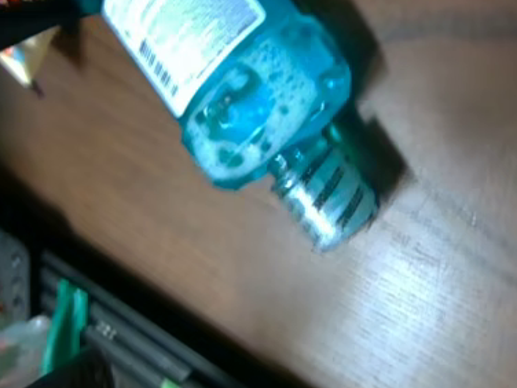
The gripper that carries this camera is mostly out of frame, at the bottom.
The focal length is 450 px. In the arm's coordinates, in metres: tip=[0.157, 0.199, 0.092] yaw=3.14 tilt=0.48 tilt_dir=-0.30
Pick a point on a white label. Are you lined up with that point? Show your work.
White label: at (180, 11)
Spot straight below the gripper: (420, 232)
Gap right in the picture ≈ -0.084 m
Gap up in the picture ≈ 0.085 m
Picture right, in the arm's axes = (cos(yaw), sin(yaw)) = (cos(3.14), sin(3.14)) = (-1.000, 0.002)
Picture up, in the arm's axes = (-sin(yaw), cos(yaw)) = (-0.002, -1.000)
Move = gap right · picture right + gap up · picture up = -0.084 · (-1.000, 0.002) + 0.085 · (-0.002, -1.000) = (0.084, -0.085) m
New position = tip + move = (0.157, 0.199) + (0.084, -0.085) = (0.241, 0.114) m
Distance to move = √(0.084² + (-0.085)²) = 0.120 m
Lined up (within 0.02 m)? 0.120 ≥ 0.02, so no
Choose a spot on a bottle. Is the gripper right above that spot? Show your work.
Bottle: at (242, 63)
Spot straight below the gripper: (420, 232)
Gap right in the picture ≈ -0.058 m
Gap up in the picture ≈ 0.066 m
Picture right, in the arm's axes = (cos(yaw), sin(yaw)) = (cos(3.14), sin(3.14)) = (-1.000, 0.002)
Picture up, in the arm's axes = (-sin(yaw), cos(yaw)) = (-0.002, -1.000)
Move = gap right · picture right + gap up · picture up = -0.058 · (-1.000, 0.002) + 0.066 · (-0.002, -1.000) = (0.058, -0.066) m
New position = tip + move = (0.157, 0.199) + (0.058, -0.066) = (0.215, 0.133) m
Distance to move = √(0.058² + (-0.066)²) = 0.088 m
Lined up (within 0.02 m)? 0.088 ≥ 0.02, so no
